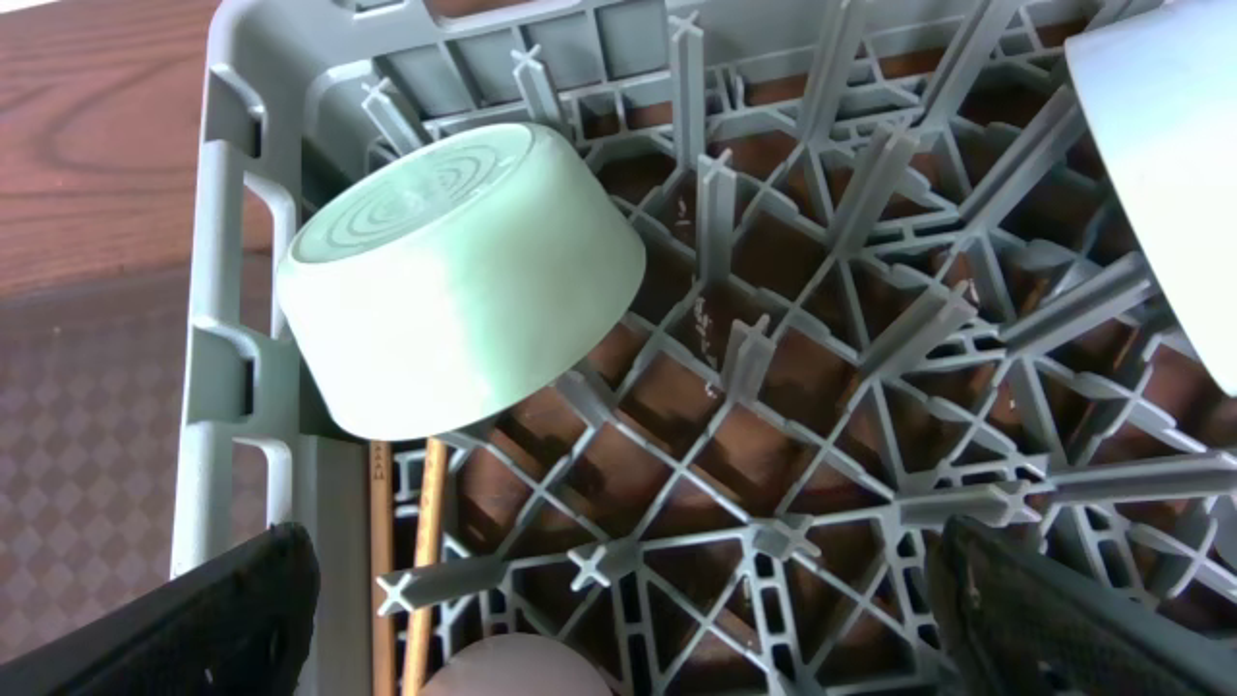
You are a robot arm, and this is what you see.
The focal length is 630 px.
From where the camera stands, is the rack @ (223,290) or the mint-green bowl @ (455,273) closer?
mint-green bowl
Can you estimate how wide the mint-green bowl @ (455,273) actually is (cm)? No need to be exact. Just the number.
10
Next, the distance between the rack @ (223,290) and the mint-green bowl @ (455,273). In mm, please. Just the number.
86
